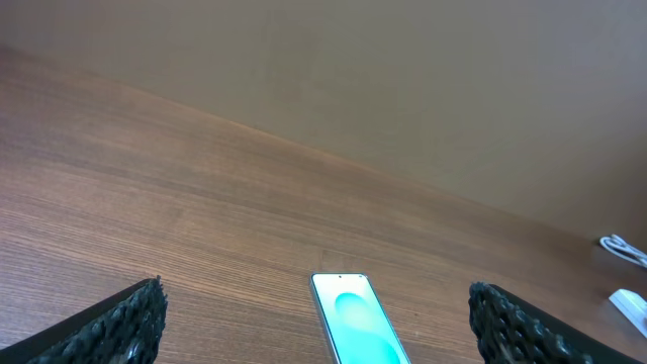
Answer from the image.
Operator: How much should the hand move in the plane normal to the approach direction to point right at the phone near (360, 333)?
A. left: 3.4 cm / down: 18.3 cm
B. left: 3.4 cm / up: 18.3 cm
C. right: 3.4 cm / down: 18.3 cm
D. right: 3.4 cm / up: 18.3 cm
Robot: C
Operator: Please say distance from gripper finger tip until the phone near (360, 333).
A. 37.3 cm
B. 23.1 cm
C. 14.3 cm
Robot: B
